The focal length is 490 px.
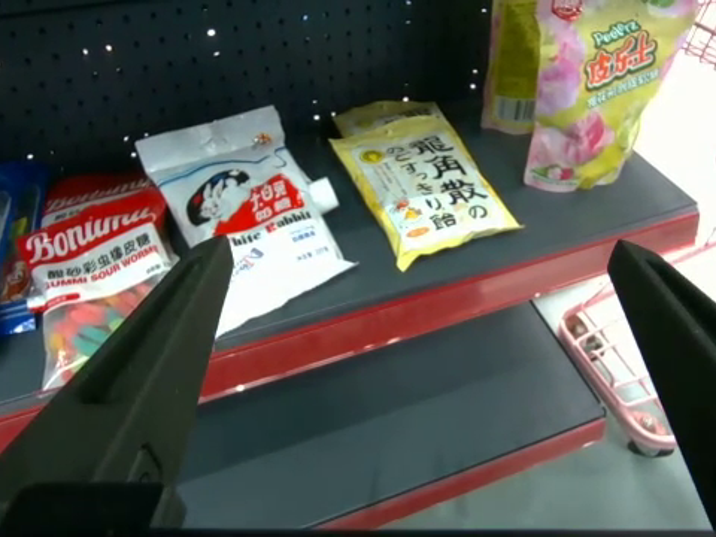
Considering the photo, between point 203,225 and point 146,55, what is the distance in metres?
0.203

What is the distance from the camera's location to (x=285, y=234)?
0.434 metres

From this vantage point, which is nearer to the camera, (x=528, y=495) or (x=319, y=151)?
(x=319, y=151)

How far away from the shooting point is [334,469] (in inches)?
27.75

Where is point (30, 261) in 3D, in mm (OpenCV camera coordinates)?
(-270, -5, 418)

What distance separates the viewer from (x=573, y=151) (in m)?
0.480

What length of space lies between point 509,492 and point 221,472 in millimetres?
445

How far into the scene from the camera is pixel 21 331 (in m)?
0.417

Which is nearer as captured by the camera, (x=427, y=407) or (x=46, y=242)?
(x=46, y=242)

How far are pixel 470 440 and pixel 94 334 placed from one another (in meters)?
0.542

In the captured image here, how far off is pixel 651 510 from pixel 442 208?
64.8 cm

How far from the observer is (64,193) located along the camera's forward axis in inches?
20.73

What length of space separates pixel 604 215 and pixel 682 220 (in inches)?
3.26

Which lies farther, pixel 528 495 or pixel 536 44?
pixel 528 495

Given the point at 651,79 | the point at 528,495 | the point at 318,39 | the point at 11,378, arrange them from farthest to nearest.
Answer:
the point at 528,495 > the point at 318,39 > the point at 651,79 > the point at 11,378

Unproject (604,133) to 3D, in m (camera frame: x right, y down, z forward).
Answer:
(0.244, -0.133, 0.474)

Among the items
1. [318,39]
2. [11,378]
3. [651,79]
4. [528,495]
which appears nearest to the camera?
[11,378]

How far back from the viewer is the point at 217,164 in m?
0.479

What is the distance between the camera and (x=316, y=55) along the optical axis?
55.4 centimetres

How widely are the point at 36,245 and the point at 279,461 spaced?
443mm

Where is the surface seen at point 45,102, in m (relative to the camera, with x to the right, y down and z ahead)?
(-0.306, -0.163, 0.500)

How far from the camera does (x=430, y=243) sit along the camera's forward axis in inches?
17.47

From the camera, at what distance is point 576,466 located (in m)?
0.788
